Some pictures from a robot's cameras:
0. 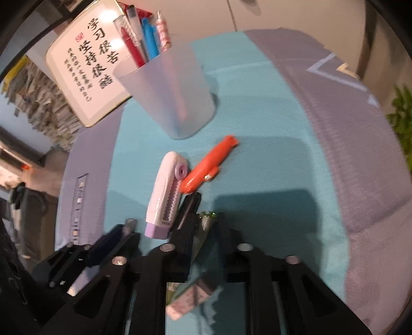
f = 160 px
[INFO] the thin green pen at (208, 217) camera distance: 11.7 centimetres
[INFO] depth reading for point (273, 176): 12.7 centimetres
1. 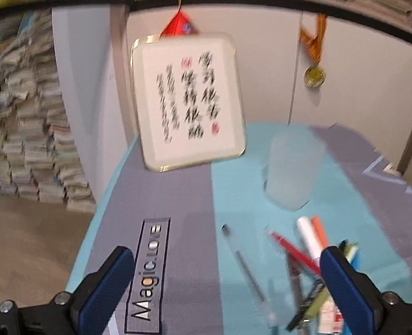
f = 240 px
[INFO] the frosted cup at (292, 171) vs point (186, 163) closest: the frosted cup at (292, 171)
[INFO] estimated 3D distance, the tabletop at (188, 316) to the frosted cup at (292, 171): 21.4 centimetres
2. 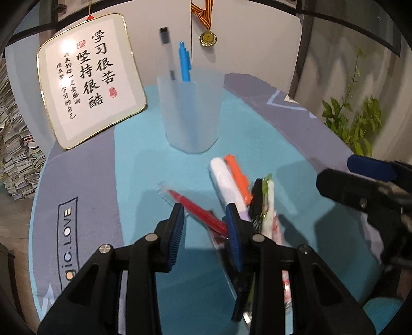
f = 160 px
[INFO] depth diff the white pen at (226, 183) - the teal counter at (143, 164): -4.3 centimetres
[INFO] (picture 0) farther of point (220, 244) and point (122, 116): point (122, 116)
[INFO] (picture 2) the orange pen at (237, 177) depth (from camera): 16.5 centimetres
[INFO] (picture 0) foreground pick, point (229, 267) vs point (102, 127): point (229, 267)
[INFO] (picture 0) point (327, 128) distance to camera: 12.3 centimetres
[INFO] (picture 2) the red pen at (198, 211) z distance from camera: 14.2 centimetres
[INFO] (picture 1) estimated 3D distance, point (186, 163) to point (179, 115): 8.8 centimetres
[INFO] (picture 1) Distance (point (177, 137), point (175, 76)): 10.8 centimetres
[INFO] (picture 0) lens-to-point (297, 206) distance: 11.1 centimetres
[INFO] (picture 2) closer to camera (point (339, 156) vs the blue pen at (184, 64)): the blue pen at (184, 64)
